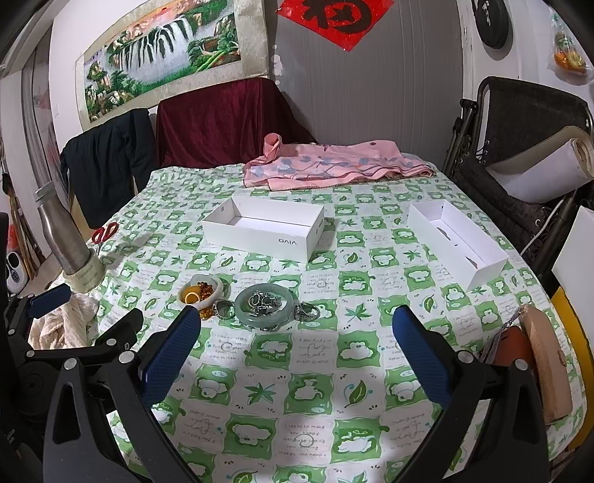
Is the spot at <468, 256> nearer the camera than the spot at <369, 397> is? no
Depth ordering question: the spot at <355, 212> in front of the spot at <195, 430> relative to the camera? no
The spot at <137, 244> and the spot at <344, 322>: which one is nearer to the camera? spot at <344, 322>
Depth of the spot at <468, 257> from the viewer? I need it in centimetres. Leave out the unit. 31.3
Could you work out the distance between the spot at <137, 244> and the spot at <355, 212>? I need it in centimetres. Leave out the unit. 45.1
